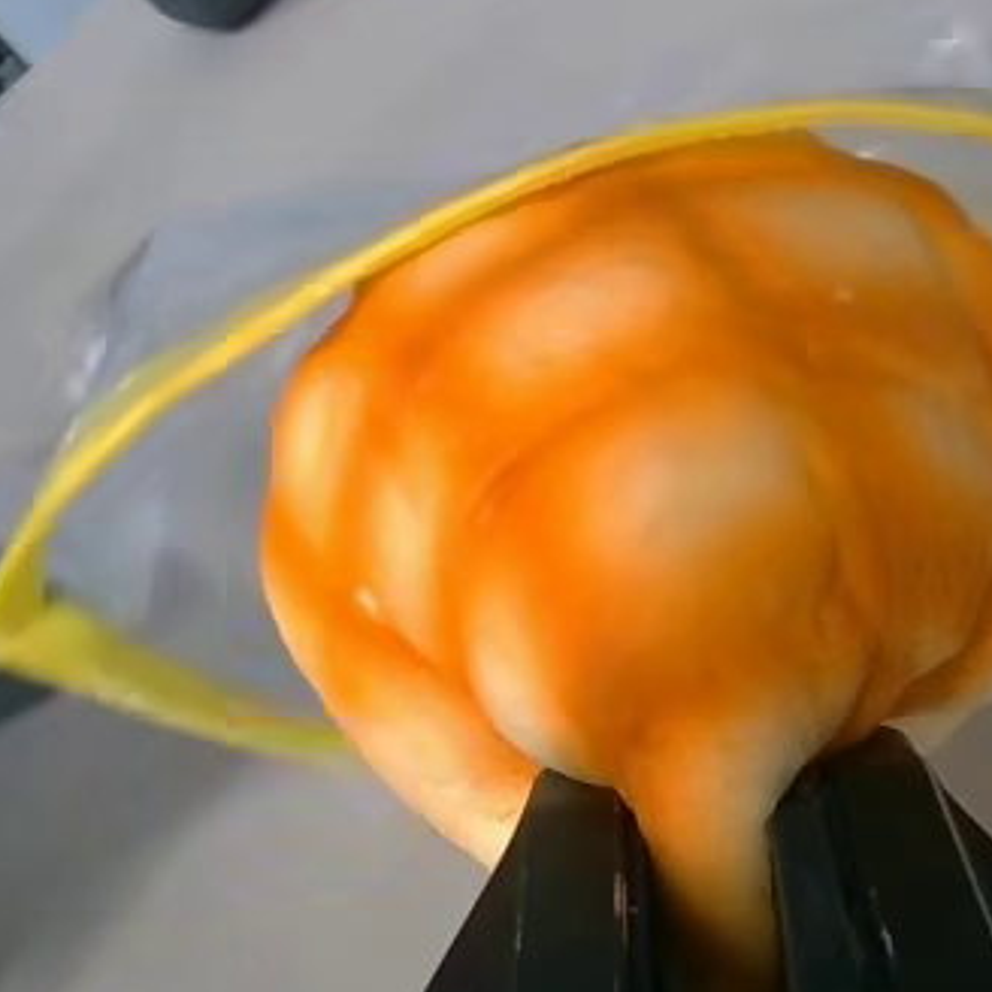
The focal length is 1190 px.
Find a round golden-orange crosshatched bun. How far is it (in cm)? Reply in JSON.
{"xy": [678, 479], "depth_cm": 7.2}
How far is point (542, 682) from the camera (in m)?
0.075
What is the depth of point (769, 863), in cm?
7.3
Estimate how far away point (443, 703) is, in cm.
8.8
